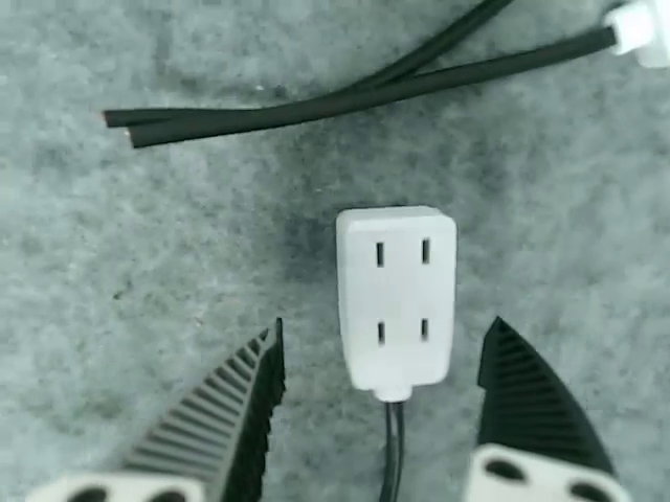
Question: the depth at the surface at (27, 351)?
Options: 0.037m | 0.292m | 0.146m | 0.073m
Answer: 0.146m

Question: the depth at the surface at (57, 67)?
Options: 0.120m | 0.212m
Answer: 0.120m

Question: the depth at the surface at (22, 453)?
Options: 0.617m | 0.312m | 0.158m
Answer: 0.158m

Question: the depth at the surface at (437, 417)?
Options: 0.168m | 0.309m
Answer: 0.168m

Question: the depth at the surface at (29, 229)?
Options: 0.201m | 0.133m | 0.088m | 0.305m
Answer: 0.133m

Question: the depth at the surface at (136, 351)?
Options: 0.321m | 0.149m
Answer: 0.149m

